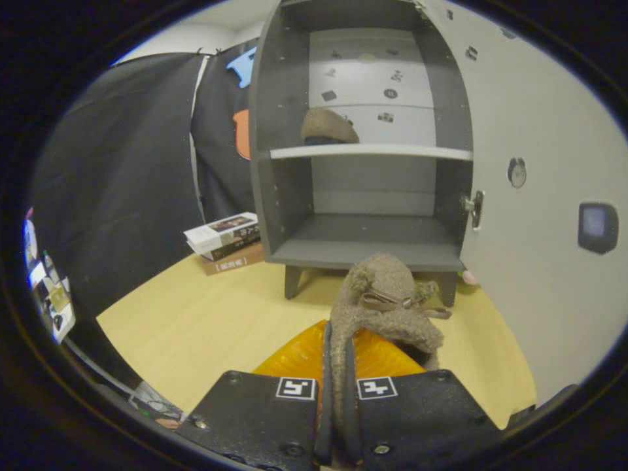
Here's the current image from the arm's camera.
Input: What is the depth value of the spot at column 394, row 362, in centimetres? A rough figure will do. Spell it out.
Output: eight centimetres
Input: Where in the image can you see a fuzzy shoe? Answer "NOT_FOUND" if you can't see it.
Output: column 383, row 307
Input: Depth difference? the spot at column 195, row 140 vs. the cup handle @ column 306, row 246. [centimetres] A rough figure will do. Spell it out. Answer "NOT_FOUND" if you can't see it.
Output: NOT_FOUND
